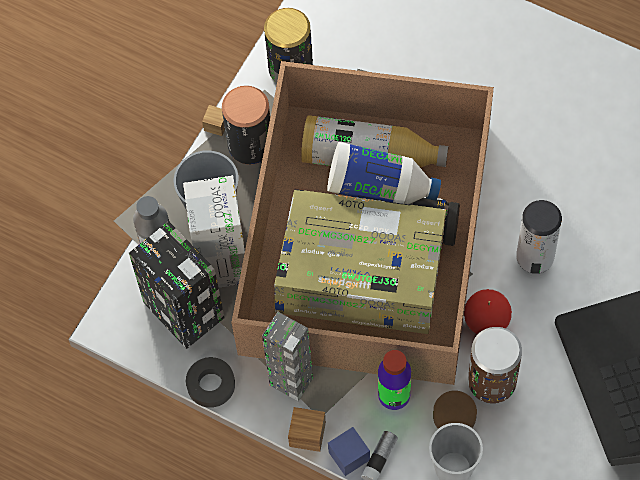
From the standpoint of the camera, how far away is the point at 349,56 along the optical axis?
2.792 metres

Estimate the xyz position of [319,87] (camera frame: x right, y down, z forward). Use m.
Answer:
(-0.001, -0.217, 2.692)

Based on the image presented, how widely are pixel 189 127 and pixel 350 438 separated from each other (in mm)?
1084

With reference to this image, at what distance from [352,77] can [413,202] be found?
0.198 m

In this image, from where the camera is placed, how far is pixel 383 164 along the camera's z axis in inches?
100.72

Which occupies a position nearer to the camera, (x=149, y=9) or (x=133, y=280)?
(x=133, y=280)

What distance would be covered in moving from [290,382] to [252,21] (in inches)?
46.55

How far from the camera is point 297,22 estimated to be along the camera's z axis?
2677mm

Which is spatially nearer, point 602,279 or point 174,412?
point 602,279

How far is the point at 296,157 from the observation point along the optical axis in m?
2.721

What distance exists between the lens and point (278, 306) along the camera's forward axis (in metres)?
2.516

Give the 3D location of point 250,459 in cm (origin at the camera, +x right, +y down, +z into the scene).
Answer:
(-11.7, 36.9, 317.4)

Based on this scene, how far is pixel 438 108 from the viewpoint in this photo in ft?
8.835

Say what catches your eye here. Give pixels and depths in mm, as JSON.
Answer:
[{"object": "can", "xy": [538, 236], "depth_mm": 2522}, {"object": "cube", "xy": [349, 451], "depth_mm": 2495}]

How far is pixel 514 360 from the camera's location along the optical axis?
2455 mm

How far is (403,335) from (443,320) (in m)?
0.060

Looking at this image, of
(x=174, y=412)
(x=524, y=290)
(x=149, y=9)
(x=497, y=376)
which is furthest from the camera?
(x=149, y=9)

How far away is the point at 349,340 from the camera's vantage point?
2.483 m
